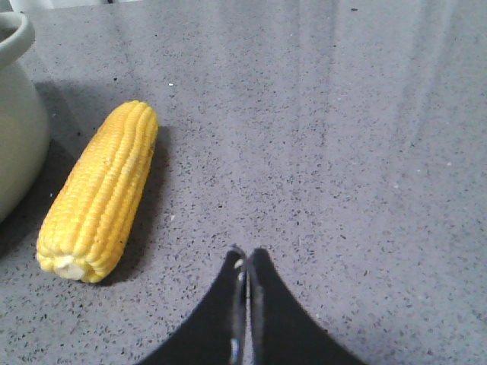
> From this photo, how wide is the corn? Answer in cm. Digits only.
4.7
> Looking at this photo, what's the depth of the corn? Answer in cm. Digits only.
21.5
